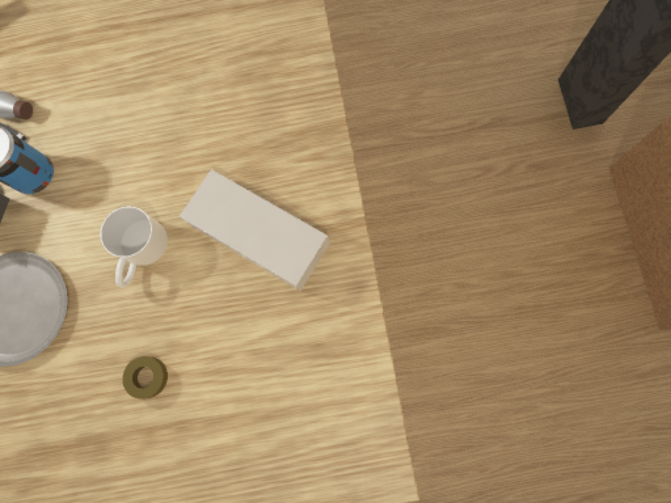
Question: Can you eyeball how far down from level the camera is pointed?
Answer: 77°

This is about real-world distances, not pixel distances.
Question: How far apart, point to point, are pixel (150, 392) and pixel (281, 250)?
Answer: 28.4 centimetres

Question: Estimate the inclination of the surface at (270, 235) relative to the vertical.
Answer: 90°

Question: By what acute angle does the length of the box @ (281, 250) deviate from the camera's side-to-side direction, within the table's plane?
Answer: 31°

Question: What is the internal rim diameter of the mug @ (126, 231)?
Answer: 7.6 centimetres

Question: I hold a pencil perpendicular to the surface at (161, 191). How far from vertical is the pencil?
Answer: 0°

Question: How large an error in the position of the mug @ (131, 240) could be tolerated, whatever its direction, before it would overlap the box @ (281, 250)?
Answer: 3.9 centimetres

